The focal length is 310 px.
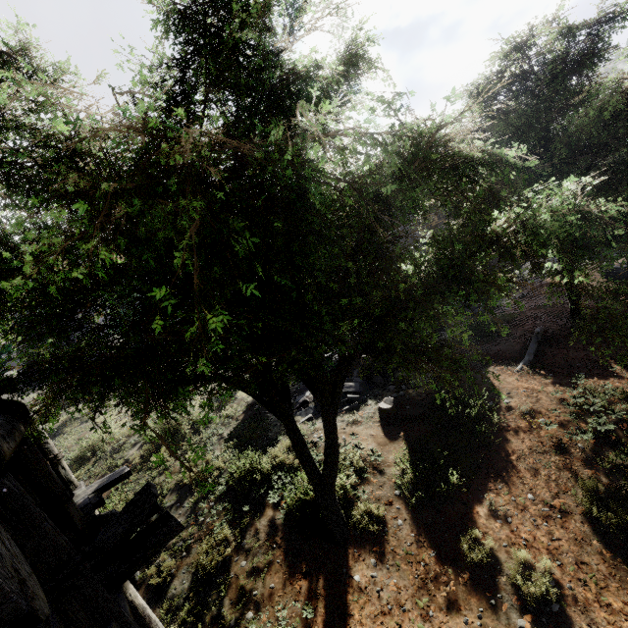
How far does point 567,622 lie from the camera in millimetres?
4570

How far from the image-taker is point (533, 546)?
215 inches

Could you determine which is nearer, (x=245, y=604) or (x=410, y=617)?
(x=410, y=617)

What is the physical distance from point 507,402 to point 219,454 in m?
8.20

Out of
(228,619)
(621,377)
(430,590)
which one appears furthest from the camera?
(621,377)

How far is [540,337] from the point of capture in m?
10.1

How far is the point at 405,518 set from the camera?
20.8ft

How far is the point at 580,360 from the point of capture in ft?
29.8

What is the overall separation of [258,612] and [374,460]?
3.76 metres

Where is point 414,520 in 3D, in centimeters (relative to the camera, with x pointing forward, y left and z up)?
(626, -201, -412)

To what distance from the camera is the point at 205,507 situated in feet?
25.8

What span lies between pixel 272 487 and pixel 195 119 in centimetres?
790

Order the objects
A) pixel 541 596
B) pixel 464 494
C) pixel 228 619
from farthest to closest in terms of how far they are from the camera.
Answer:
pixel 464 494 > pixel 228 619 > pixel 541 596

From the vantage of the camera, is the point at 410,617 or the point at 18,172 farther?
the point at 410,617

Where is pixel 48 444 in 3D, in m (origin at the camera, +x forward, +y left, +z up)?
(6.27, 5.30, -2.62)

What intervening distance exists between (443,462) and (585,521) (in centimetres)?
245

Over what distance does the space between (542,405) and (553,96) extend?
7510 mm

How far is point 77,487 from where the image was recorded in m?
6.46

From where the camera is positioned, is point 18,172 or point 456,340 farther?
point 456,340

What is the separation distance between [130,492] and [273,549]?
5.38 m

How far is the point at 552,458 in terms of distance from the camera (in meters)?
6.60

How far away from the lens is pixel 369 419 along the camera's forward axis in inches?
374

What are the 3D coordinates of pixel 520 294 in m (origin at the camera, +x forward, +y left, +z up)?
(17.17, -11.30, 1.05)
